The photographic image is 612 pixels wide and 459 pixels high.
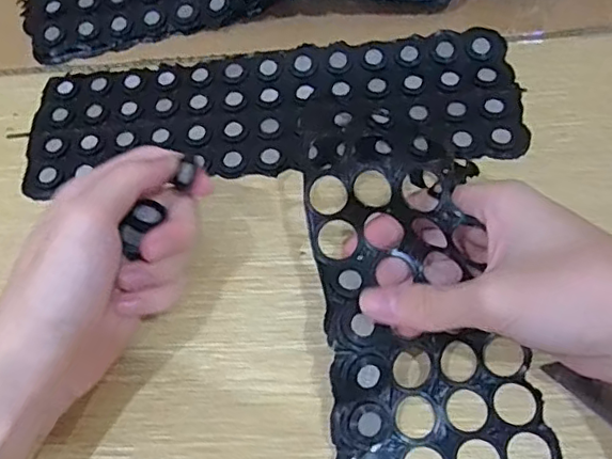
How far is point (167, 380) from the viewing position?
308mm

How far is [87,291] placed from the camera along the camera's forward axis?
0.819ft

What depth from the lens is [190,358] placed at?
1.023 feet

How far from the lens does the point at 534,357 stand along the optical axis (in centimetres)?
29.7

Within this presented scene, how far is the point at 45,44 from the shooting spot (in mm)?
416

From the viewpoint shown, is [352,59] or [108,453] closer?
[108,453]

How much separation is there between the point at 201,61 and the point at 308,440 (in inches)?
9.89

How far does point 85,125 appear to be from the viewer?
0.391 meters

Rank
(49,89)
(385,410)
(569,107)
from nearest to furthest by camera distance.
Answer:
1. (385,410)
2. (569,107)
3. (49,89)

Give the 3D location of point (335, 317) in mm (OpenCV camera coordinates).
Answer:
(14, 40, 282)

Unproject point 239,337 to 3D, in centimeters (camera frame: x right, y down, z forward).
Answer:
(-3.4, 5.5, 31.5)

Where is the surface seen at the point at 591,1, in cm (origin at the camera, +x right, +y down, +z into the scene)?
(18.3, -14.6, 39.9)

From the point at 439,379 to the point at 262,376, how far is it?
8.5 centimetres

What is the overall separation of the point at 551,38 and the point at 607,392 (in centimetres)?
22.5

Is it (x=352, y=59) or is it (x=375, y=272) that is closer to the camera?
(x=375, y=272)

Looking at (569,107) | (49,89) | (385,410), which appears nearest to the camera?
(385,410)

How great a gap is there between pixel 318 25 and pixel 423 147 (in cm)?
11.5

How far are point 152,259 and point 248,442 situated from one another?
0.316 ft

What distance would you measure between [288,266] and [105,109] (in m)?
0.166

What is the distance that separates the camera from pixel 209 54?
411 mm

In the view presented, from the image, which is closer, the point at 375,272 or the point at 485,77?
the point at 375,272

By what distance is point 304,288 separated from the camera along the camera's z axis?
326 mm

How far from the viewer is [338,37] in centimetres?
40.3
